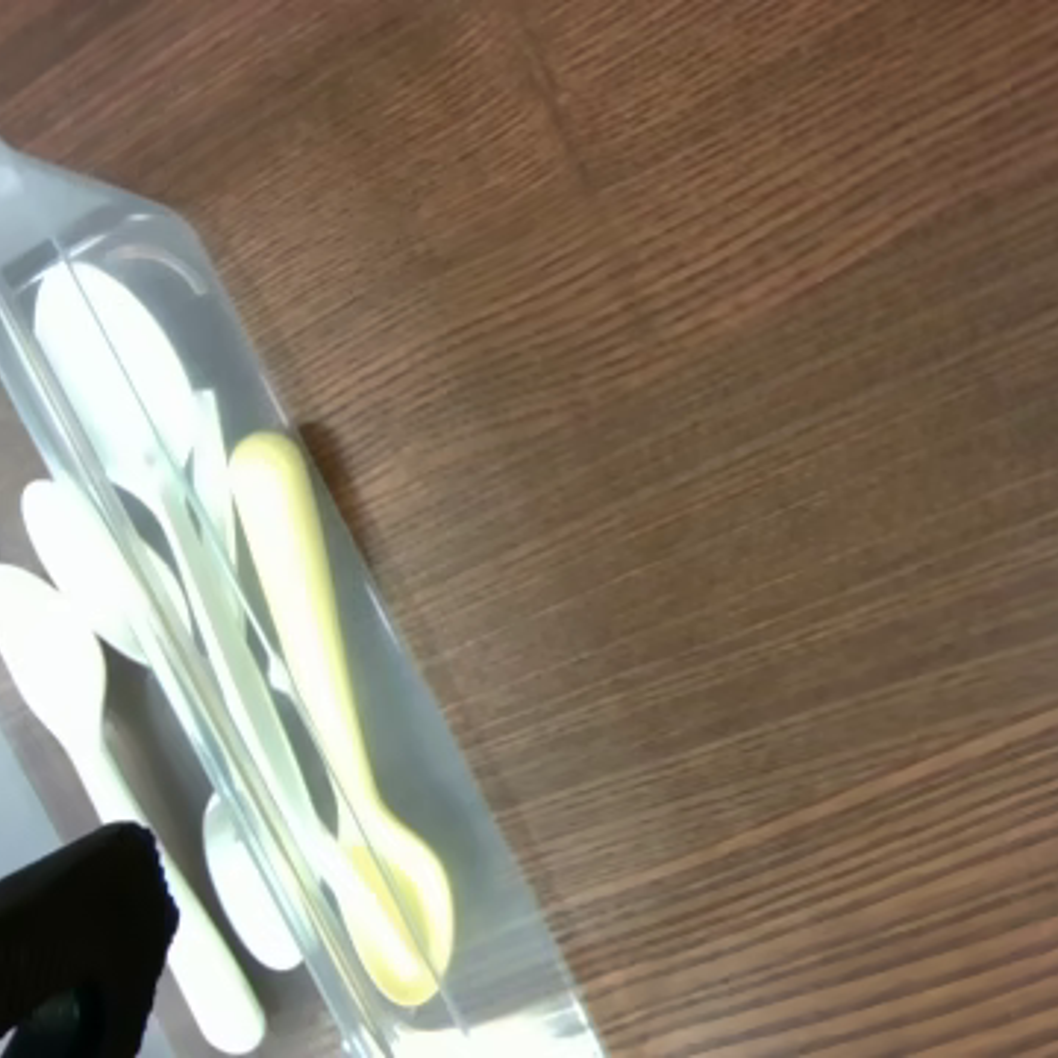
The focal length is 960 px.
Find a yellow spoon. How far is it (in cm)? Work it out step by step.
Pixel: (395, 862)
Edges: (270, 432), (426, 996)
Size in pixels = √((426 - 270)² + (996 - 432)²) = 585 px
Physical size ≈ 15.6 cm
Distance from the camera = focal length × physical size / size in pixels = 960 × 15.6 / 585 = 25.6 cm
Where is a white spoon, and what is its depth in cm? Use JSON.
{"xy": [36, 630], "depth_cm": 26.4}
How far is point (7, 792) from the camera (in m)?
0.289
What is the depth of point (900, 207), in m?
0.226
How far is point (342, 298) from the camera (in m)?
0.252
